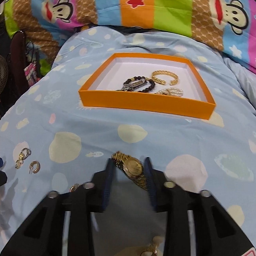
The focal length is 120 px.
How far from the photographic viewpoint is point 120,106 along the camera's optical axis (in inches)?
6.93

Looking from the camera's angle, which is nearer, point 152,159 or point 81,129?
point 152,159

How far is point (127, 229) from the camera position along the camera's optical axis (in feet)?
0.26

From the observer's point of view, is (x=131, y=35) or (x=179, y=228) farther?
(x=131, y=35)

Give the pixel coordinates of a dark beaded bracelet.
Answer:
(140,84)

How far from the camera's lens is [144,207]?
9.3cm

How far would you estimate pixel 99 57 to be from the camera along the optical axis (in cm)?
35.8

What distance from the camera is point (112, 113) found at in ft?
0.57

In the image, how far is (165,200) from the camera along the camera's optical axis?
66 mm

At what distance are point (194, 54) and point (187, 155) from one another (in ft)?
1.13

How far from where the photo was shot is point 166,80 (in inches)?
9.12

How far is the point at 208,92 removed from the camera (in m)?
0.16

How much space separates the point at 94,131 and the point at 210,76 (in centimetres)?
31.9

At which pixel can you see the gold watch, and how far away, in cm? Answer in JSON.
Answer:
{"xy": [131, 167], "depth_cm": 11.4}

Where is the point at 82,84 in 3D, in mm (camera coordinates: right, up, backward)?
(-101, 98, -246)

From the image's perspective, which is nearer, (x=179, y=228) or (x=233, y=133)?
(x=179, y=228)

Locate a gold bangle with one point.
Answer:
[164, 77]

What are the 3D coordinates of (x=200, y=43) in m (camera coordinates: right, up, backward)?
(0.268, 0.319, -0.311)

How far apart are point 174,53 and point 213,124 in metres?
0.25

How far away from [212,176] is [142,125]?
10.8 cm

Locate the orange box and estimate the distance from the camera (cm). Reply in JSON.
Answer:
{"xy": [148, 103], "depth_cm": 16.3}
